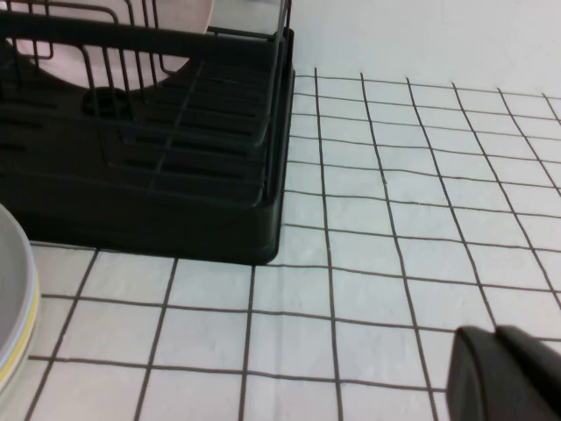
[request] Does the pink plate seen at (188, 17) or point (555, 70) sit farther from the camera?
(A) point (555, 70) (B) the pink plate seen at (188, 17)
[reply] (A)
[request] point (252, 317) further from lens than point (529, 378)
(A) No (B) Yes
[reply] (B)
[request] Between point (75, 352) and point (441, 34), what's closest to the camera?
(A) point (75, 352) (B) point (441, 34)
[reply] (A)
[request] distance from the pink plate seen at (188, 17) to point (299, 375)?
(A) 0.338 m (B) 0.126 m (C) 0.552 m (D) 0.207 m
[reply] (A)
